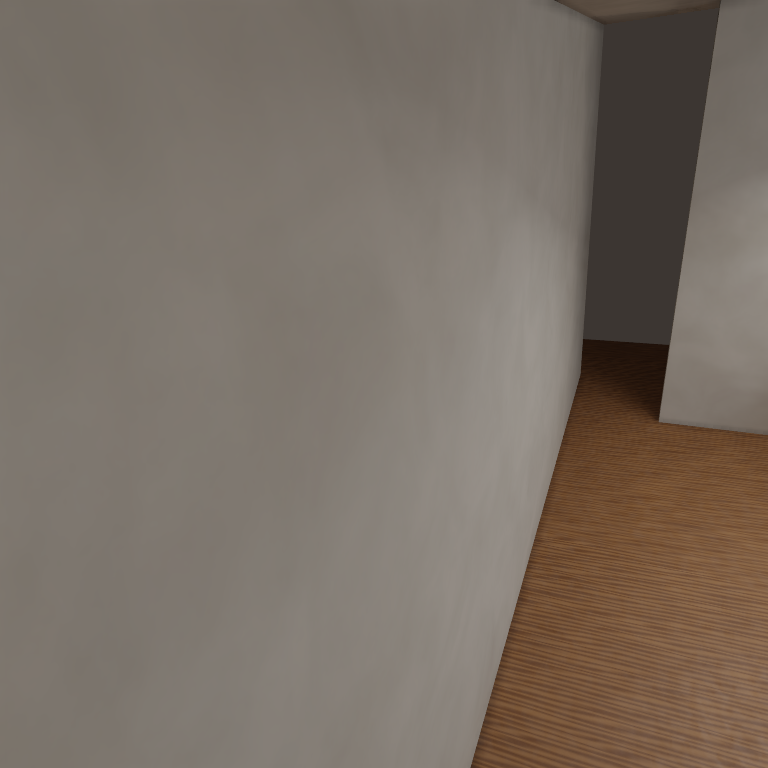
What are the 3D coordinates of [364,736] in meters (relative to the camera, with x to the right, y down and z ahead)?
(-0.036, 0.657, 1.034)

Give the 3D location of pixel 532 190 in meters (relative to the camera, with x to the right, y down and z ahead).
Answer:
(0.516, -0.672, 1.925)

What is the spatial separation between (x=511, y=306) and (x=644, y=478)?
6.670 feet

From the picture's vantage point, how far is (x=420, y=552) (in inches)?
48.09

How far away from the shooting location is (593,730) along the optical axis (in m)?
2.075

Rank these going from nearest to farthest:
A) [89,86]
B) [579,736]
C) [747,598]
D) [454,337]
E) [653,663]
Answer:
1. [89,86]
2. [454,337]
3. [579,736]
4. [653,663]
5. [747,598]

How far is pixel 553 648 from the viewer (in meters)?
2.387

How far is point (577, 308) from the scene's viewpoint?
3.730 m

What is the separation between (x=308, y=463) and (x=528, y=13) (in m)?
1.545

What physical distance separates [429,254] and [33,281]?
2.591 ft

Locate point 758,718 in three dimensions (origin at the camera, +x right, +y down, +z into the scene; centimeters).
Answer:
(138.5, 123.7, 205.1)

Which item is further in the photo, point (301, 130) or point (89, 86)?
point (301, 130)

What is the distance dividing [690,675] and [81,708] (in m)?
2.470

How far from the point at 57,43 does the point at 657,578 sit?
2.975m

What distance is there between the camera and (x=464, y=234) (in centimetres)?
126.8

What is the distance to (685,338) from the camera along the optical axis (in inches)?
136.42

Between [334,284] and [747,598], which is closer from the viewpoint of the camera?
[334,284]

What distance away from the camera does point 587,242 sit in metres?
3.875

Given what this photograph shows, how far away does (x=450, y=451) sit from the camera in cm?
135.0

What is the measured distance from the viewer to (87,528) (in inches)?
17.45

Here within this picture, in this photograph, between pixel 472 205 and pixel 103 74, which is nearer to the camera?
pixel 103 74

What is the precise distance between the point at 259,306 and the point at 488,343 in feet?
3.490

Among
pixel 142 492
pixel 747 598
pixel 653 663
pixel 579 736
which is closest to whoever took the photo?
pixel 142 492
